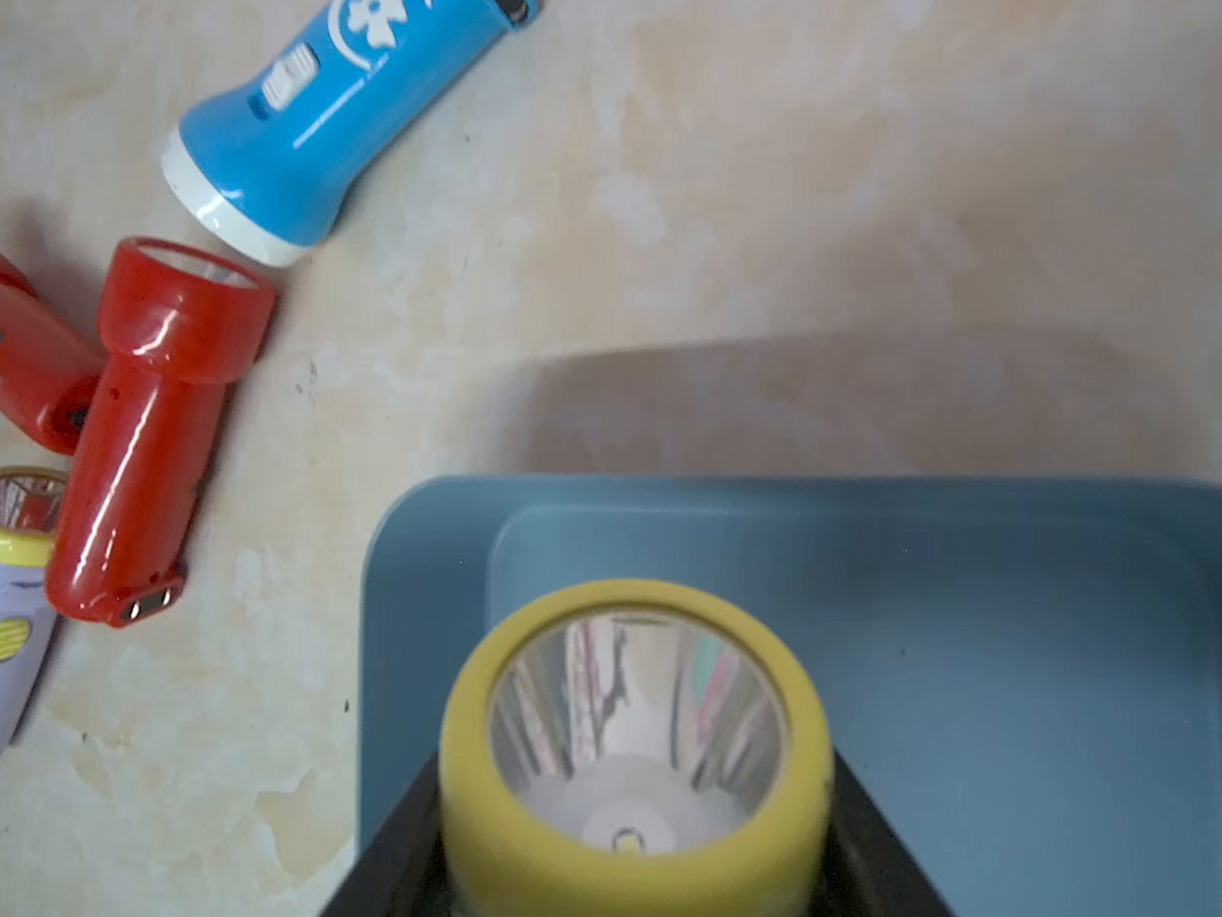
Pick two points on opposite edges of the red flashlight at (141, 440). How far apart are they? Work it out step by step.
Real size: about 12.3 cm
Endpoints: (83, 618), (203, 252)
Apparent size = sqrt((203 - 83)^2 + (618 - 252)^2) = 385 px
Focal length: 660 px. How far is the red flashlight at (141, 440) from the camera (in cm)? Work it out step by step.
Distance from the camera = focal length * real size / apparent size = 660 * 12.3 / 385 = 21.1 cm
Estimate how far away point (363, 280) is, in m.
0.228
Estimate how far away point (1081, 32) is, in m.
0.150
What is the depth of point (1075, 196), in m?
0.148
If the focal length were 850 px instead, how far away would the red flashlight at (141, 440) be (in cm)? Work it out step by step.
Distance from the camera = focal length * real size / apparent size = 850 * 12.3 / 385 = 27.2 cm
